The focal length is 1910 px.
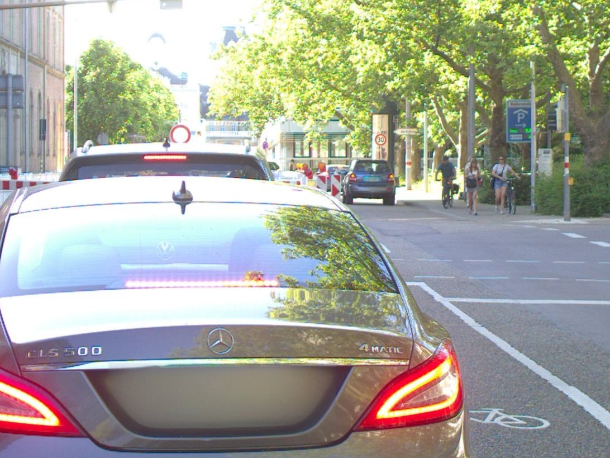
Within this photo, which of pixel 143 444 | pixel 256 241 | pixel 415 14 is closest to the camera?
pixel 143 444

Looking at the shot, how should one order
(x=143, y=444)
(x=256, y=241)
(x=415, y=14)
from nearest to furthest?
1. (x=143, y=444)
2. (x=256, y=241)
3. (x=415, y=14)

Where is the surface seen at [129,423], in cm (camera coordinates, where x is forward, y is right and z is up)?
(565, -52, -57)

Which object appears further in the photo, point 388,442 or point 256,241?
point 256,241

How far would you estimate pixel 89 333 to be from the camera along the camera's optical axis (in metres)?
5.72

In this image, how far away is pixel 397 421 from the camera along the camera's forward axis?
5737 millimetres

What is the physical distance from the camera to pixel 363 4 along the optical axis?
7281 cm

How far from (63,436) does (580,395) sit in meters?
7.39

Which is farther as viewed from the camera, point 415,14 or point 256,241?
point 415,14

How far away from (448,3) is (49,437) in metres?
60.7

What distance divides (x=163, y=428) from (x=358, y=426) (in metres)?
0.58

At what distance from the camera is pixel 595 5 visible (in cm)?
5363

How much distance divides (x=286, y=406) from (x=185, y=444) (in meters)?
0.33

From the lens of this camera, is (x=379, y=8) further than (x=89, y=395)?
Yes

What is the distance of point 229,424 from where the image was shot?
5751mm

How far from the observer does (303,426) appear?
18.8 feet

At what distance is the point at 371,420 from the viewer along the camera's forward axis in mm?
5771

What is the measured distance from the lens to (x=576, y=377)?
13.7 m

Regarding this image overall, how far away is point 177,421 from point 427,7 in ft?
199

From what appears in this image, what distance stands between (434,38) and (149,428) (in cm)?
6422

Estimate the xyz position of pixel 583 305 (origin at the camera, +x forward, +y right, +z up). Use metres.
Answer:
(20.71, 2.99, -0.81)

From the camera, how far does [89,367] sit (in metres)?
5.67

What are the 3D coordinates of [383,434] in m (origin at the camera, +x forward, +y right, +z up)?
(5.81, 0.24, -0.61)
